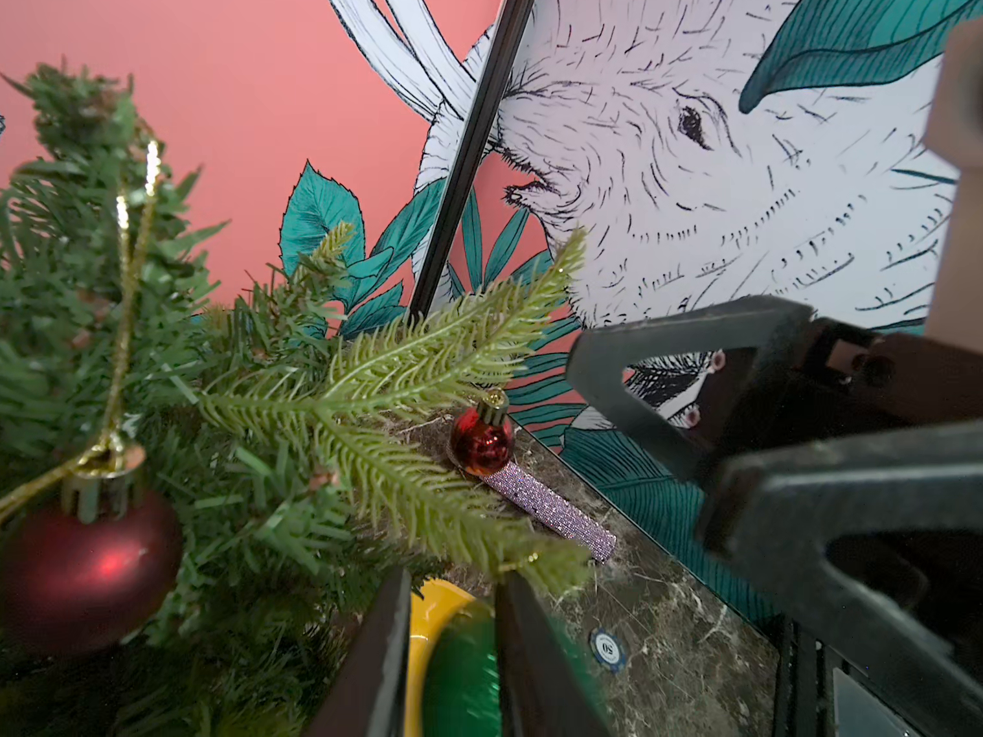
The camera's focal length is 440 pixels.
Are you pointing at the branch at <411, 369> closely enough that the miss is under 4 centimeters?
yes
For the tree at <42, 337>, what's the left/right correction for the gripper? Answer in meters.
left by 0.073 meters
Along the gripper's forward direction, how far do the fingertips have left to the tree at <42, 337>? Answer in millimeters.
7 millimeters
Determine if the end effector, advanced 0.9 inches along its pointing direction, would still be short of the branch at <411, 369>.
yes
